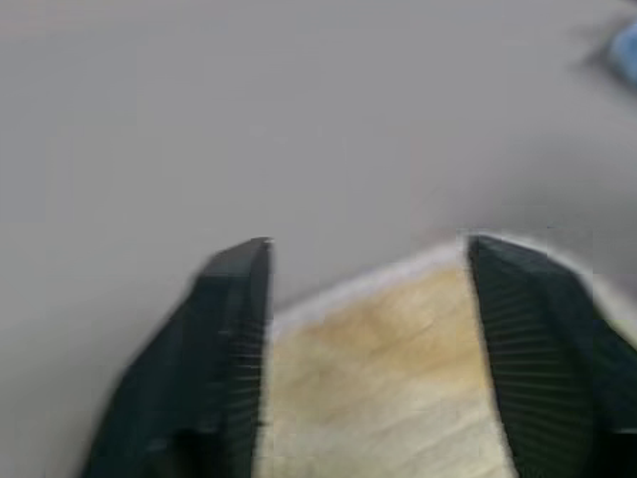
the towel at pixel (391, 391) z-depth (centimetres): 20.0
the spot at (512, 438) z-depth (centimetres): 8.6
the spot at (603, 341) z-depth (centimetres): 6.8
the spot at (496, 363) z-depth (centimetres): 9.2
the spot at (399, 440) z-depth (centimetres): 18.5
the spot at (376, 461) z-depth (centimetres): 17.8
